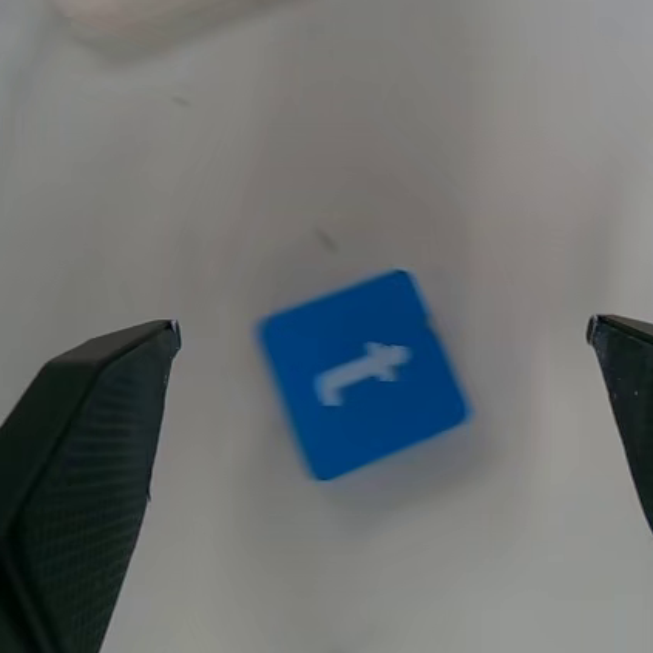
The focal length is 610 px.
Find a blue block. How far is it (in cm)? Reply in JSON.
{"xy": [363, 374], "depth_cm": 11.5}
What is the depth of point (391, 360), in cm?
11.7
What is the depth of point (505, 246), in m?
0.144
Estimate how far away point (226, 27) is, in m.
0.152
